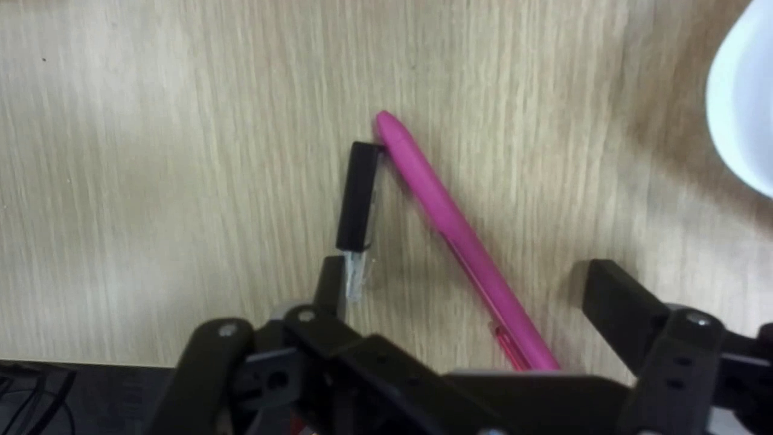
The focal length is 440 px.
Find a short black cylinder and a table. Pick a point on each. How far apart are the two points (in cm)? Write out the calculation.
Short black cylinder: at (357, 196), depth ≈ 15.1 cm
Table: at (180, 241), depth ≈ 18.4 cm
Difference across the image ≈ 7.7 cm
Depth difference = 18.4 − 15.1 = 3.3 cm
Distance = √(difference across the image² + depth difference²) = √(7.7² + 3.3²) = 8.4 cm
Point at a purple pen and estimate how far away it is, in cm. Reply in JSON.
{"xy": [456, 232], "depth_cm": 15.2}
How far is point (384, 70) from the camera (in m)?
0.16
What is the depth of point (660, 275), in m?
0.15
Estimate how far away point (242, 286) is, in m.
0.18
